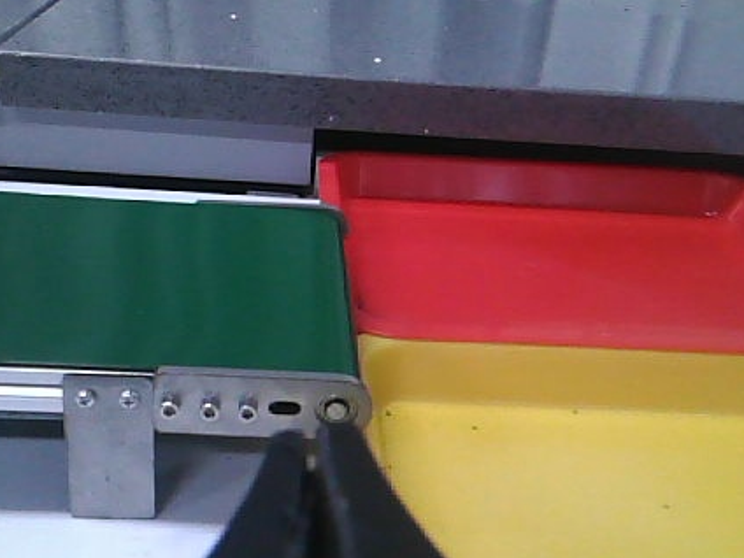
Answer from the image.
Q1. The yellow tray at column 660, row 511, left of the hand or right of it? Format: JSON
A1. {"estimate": "right"}

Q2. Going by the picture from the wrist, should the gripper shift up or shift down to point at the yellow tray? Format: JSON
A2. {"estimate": "down"}

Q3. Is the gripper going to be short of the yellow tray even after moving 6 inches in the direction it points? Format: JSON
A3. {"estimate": true}

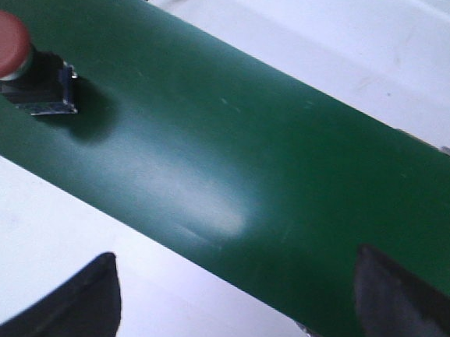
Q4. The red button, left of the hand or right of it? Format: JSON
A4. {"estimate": "left"}

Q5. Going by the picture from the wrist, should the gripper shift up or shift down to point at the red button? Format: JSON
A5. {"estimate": "up"}

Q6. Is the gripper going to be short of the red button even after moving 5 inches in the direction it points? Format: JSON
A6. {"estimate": false}

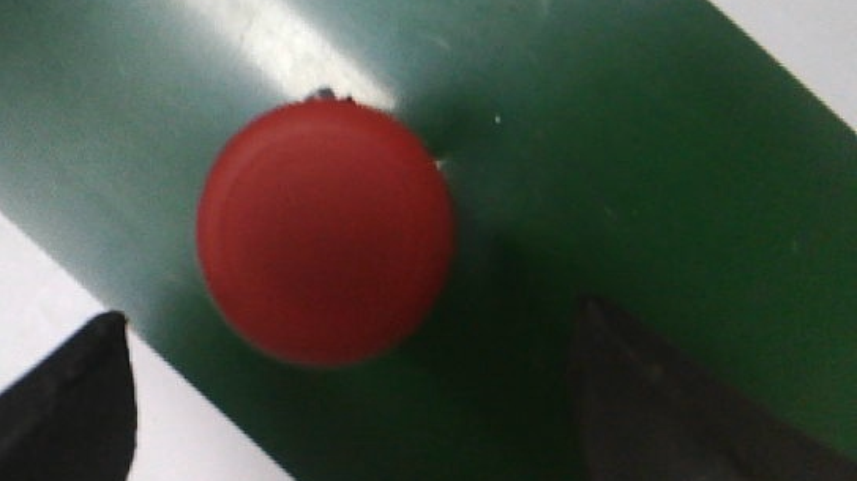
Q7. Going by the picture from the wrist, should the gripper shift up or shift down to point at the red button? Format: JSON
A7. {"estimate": "up"}

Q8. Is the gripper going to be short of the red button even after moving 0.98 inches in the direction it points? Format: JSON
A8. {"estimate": false}

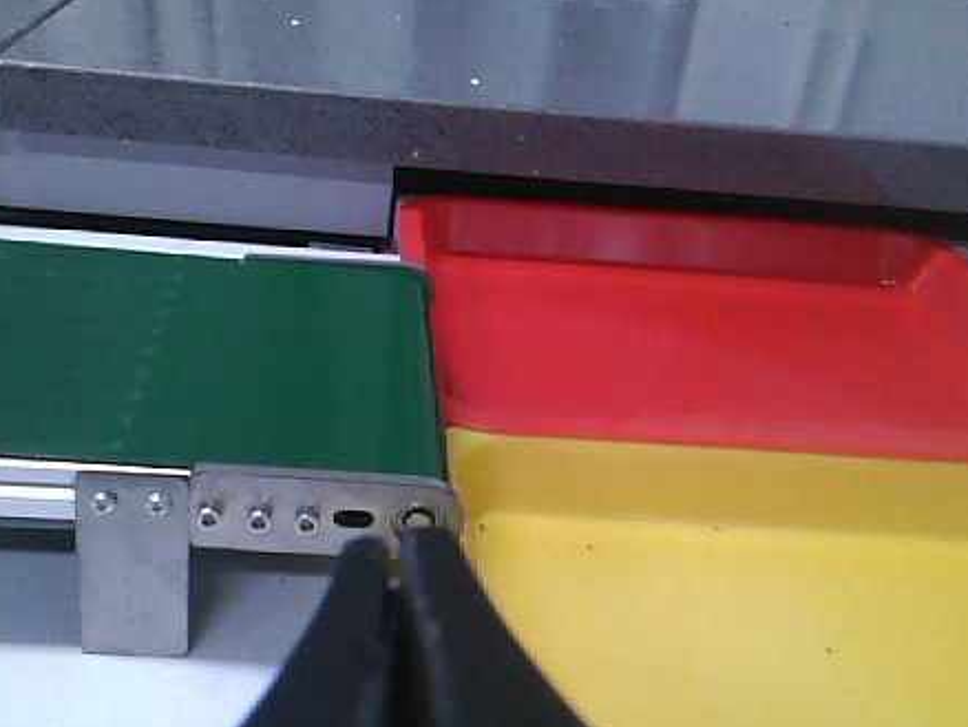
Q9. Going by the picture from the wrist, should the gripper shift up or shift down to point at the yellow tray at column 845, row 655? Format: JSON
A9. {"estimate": "down"}

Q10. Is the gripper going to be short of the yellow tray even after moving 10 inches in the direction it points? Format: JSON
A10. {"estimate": false}

